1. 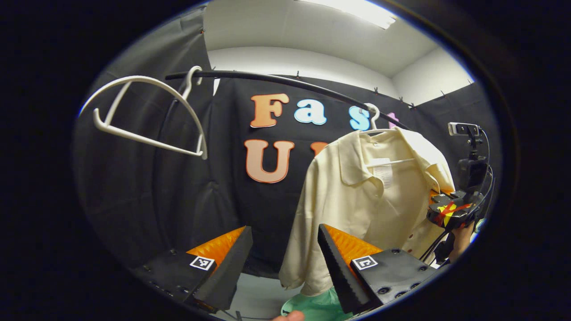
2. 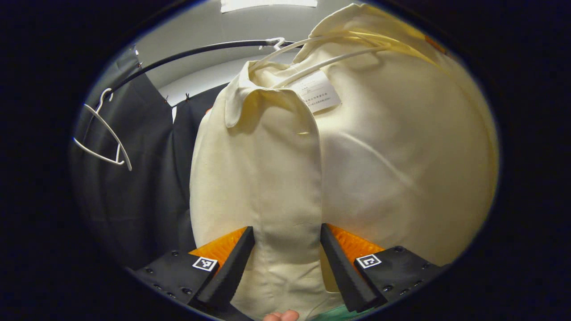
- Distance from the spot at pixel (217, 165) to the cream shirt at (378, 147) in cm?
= 16.3
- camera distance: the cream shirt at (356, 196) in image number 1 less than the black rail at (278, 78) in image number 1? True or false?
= false
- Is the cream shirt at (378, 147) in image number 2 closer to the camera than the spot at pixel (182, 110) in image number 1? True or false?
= true
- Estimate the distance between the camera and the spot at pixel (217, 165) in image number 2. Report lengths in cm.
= 14.6
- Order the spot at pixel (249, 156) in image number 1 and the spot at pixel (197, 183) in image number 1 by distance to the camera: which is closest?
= spot at pixel (197, 183) in image number 1
